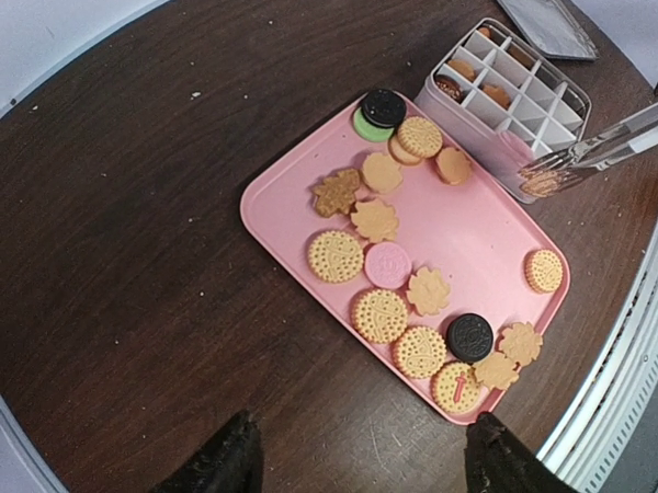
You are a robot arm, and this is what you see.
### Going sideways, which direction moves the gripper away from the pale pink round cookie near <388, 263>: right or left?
left

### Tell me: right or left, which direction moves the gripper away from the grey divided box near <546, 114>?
left

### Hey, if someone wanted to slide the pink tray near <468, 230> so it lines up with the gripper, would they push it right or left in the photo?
left

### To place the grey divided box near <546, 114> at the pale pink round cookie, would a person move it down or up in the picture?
down

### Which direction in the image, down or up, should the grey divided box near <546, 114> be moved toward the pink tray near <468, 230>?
down

